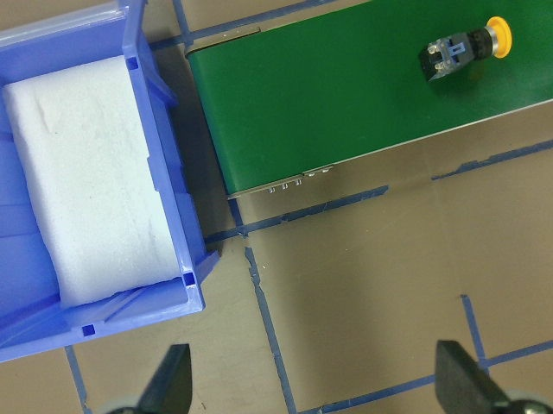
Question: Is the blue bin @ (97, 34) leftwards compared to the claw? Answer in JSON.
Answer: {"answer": true}

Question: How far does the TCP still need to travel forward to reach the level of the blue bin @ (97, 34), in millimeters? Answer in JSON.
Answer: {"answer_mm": 272}

